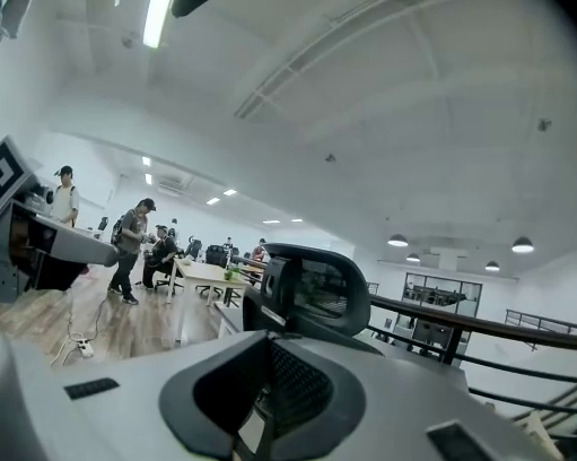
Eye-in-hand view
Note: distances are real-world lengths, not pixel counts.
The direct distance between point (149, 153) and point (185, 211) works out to 9.0 ft.
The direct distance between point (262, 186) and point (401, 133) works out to 7.8 ft.
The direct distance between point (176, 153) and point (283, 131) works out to 5.8 ft.
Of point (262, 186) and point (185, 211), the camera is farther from point (185, 211).
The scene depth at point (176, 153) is 6.8 ft.
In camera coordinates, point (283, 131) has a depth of 9.1 ft.
